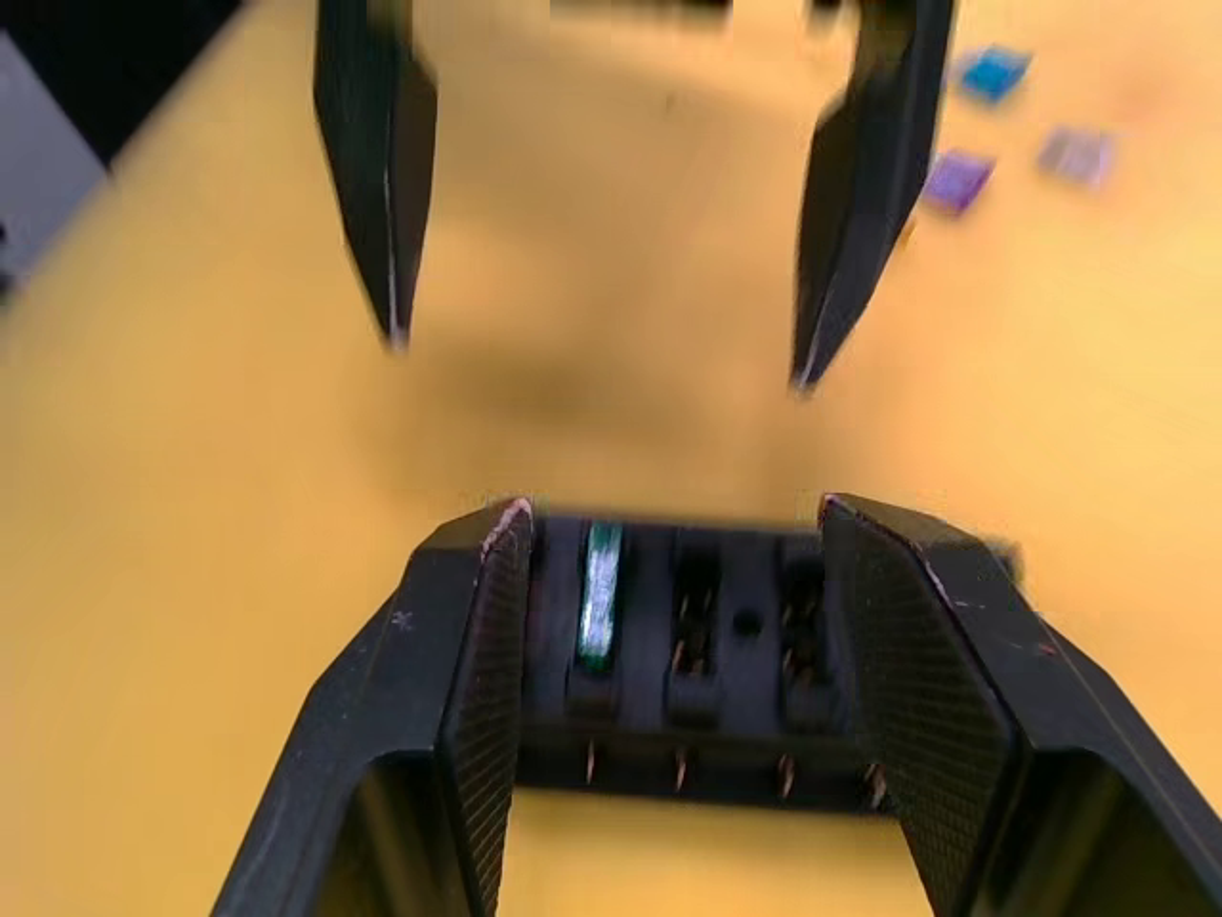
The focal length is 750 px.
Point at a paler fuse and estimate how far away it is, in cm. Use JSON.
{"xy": [1079, 155], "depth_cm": 21.0}
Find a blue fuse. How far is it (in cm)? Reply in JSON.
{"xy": [991, 73], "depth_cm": 21.6}
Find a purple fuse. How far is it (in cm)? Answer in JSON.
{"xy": [953, 182], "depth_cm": 19.4}
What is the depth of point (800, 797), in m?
0.123
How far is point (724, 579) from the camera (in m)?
0.125
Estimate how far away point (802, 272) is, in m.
0.132
